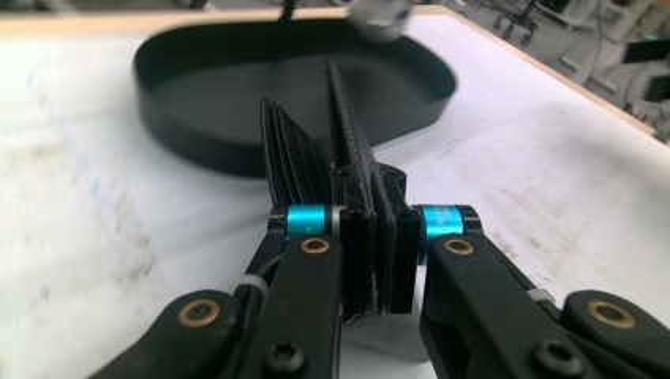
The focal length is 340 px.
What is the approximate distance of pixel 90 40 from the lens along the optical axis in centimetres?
27.2

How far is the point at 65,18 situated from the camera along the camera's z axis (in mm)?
286

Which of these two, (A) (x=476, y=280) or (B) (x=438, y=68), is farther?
(B) (x=438, y=68)

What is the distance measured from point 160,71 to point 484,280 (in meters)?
0.270

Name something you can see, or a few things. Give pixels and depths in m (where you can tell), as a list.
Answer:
- wallet [348,149]
- tray [196,142]: 0.197 m

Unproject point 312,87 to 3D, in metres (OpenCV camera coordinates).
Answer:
(-0.021, -0.092, 0.310)

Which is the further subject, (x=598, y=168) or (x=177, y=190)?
(x=598, y=168)

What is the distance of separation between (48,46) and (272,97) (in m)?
0.167

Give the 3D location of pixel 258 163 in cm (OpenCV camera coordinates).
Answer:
(-4.7, -1.6, 20.8)

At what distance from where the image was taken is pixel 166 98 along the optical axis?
0.246 m

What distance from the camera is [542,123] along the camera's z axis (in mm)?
398

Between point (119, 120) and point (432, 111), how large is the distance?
239mm

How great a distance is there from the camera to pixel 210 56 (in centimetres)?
29.1

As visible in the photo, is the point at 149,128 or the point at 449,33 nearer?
the point at 149,128

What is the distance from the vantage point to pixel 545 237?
10.15 inches

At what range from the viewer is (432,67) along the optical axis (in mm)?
368

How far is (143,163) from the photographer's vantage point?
0.203 metres

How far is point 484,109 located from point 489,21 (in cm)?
324.8
